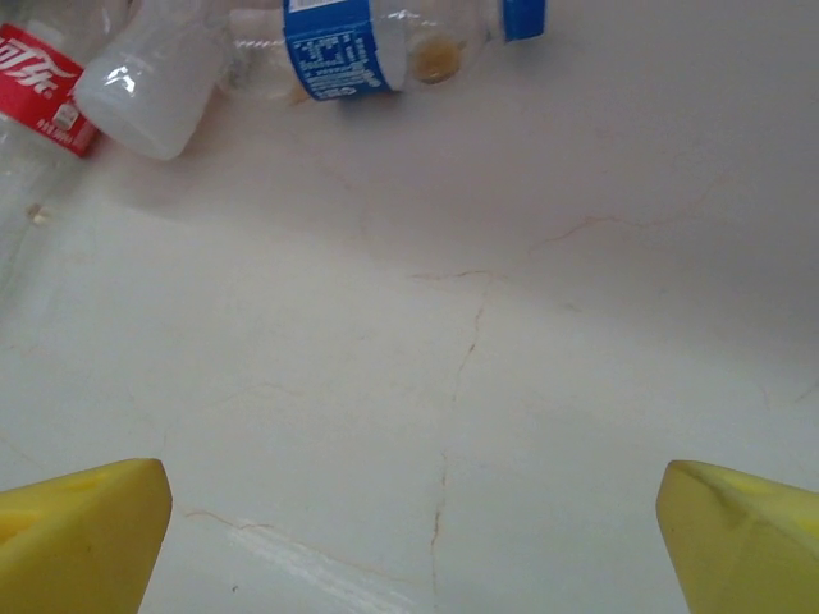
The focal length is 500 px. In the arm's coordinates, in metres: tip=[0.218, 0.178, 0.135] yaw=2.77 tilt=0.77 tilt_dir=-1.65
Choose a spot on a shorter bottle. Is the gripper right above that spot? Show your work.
Shorter bottle: pixel (323, 50)
Going straight down, the gripper lands at: (492, 463)
Gap right in the image ~ -0.062 m
Gap up in the image ~ 0.175 m
Image right, in the arm's axes = (cos(yaw), sin(yaw)) = (cos(2.77), sin(2.77)) = (-0.932, 0.363)
Image up, in the arm's axes = (-sin(yaw), cos(yaw)) = (-0.363, -0.932)
Move = gap right * image right + gap up * image up = -0.062 * (-0.932, 0.363) + 0.175 * (-0.363, -0.932) = (-0.006, -0.186) m
Target = tip + move = (0.218, 0.178) + (-0.006, -0.186) = (0.212, -0.008) m
Length of the move = sqrt((-0.006)**2 + (-0.186)**2) = 0.186 m
Lined up (within 0.02 m)? 0.186 >= 0.02, so no
